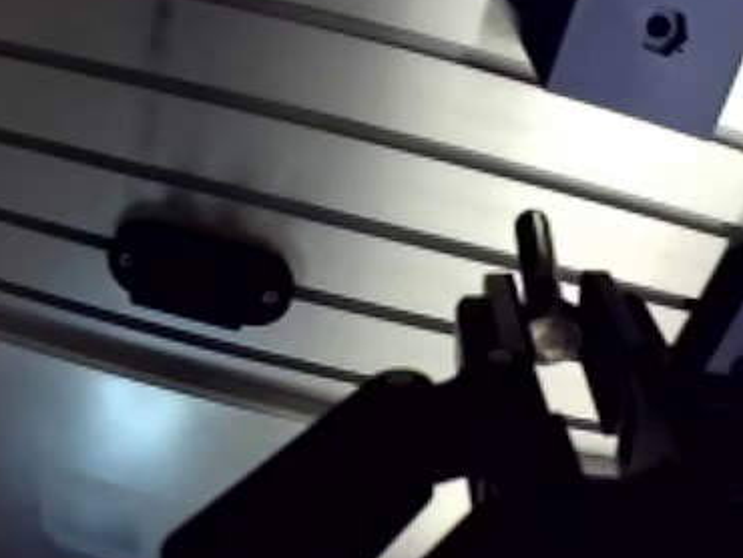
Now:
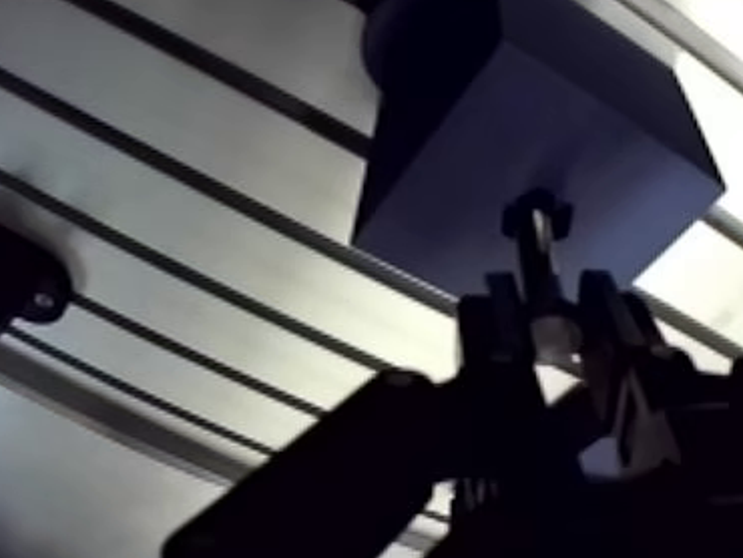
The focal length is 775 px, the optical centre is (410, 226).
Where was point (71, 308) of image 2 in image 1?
[294, 302]
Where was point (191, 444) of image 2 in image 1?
hidden
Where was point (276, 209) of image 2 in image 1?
[459, 146]
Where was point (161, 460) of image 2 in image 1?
hidden
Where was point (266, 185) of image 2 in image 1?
[447, 127]
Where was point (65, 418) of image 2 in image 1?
[296, 425]
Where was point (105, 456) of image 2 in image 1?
hidden
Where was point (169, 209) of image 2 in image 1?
[372, 173]
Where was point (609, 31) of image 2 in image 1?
out of view
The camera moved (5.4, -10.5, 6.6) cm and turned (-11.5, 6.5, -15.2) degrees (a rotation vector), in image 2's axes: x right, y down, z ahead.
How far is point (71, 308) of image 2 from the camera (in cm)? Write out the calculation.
Match in image 1: (294, 302)
Lens distortion: too large to triangulate
Estimated depth ≈ 34.5 cm
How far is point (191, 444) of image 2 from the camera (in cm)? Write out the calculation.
Match in image 1: hidden, so can't triangulate
Estimated depth ≈ 40.7 cm
